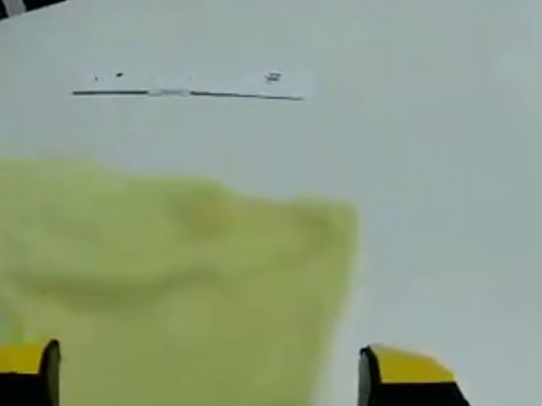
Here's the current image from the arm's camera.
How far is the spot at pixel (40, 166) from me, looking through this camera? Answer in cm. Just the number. 30.6
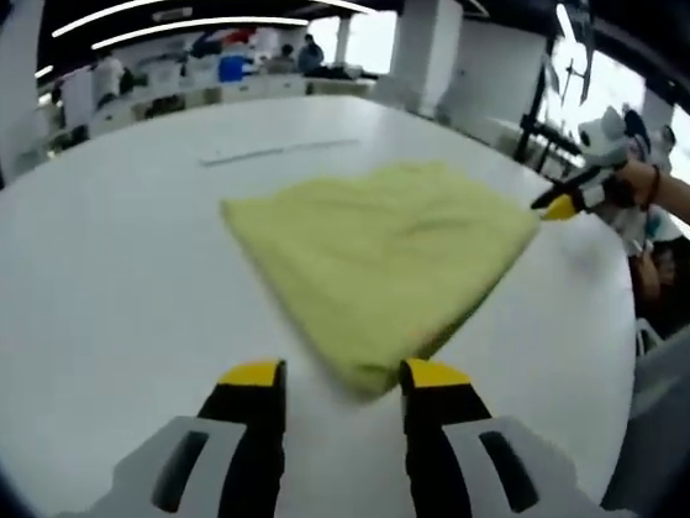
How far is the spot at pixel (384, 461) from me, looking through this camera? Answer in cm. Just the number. 9.6
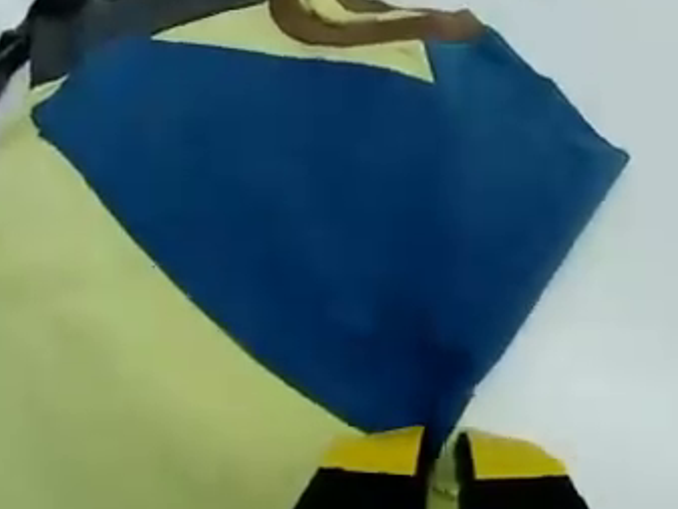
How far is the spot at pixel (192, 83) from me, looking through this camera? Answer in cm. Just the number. 19.9
